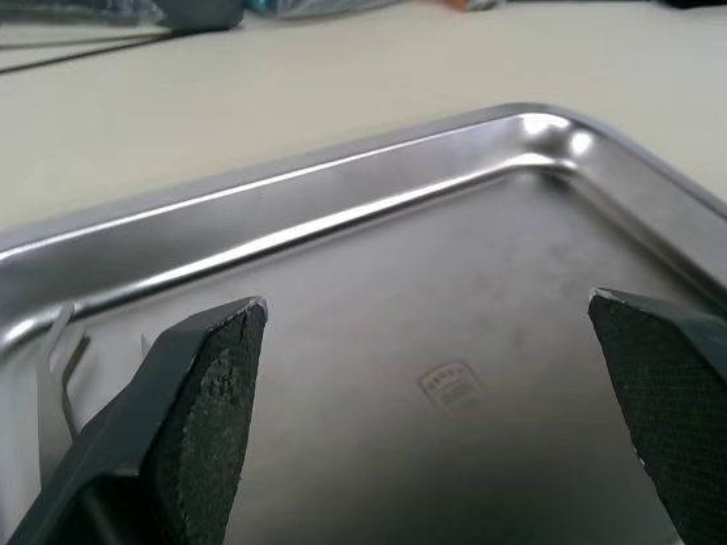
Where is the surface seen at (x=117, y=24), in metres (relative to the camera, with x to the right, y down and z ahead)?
(-0.179, -0.181, 0.370)

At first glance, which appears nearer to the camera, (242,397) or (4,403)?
(242,397)

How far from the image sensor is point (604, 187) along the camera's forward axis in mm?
270

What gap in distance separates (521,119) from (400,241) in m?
0.105

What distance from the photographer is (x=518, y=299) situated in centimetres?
21.7

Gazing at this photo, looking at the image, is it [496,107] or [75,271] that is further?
[496,107]

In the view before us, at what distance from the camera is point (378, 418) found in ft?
0.576

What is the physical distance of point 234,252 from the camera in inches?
8.29

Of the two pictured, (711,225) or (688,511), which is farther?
(711,225)

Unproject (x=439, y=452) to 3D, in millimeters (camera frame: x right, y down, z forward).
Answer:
(25, 59, 168)

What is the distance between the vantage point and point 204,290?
0.659 ft

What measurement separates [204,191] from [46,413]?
9.1cm

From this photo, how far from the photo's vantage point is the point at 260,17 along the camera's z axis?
16.44 inches

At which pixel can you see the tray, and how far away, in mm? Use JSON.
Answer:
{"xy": [449, 386], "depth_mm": 186}

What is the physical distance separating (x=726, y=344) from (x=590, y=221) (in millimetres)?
201

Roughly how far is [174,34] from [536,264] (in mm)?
322

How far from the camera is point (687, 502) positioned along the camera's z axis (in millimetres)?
72

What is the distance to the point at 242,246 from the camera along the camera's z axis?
0.211 meters
